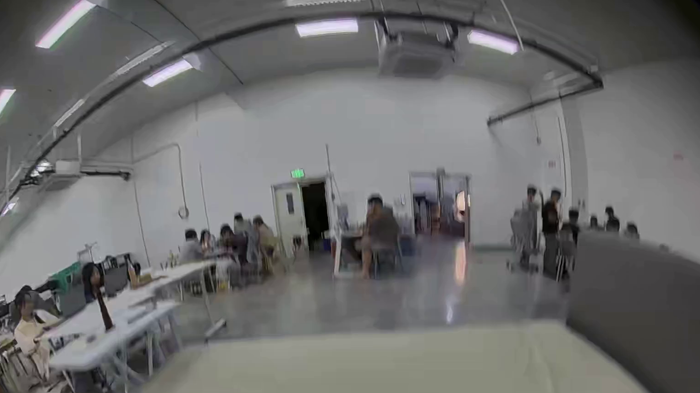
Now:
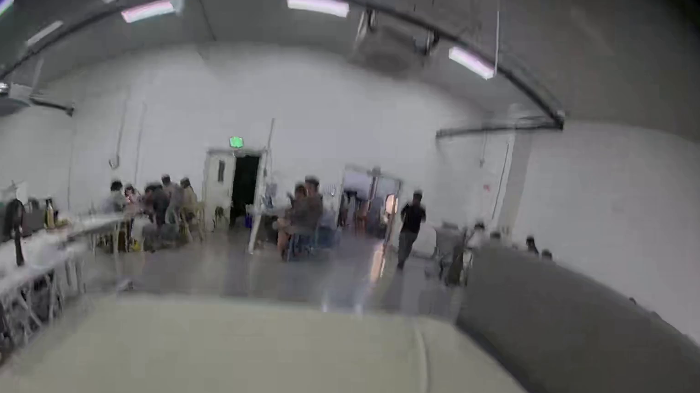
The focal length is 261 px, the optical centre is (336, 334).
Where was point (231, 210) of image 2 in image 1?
[308, 237]
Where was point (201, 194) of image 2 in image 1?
[275, 229]
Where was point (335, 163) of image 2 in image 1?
[397, 174]
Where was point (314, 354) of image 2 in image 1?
[436, 387]
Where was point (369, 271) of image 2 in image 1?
[455, 274]
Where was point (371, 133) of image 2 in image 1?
[424, 135]
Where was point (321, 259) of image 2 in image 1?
[406, 271]
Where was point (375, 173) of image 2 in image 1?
[439, 174]
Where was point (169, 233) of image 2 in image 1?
[253, 269]
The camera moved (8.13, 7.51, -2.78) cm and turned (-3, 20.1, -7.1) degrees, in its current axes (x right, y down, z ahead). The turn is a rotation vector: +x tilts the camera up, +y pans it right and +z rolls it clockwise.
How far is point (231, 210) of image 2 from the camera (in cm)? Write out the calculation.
In image 1: (308, 237)
Lens distortion: too large to triangulate
Depth by eye ≈ 581.3 cm
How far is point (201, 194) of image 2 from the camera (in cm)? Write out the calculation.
In image 1: (275, 229)
Lens distortion: too large to triangulate
Depth by eye ≈ 527.9 cm
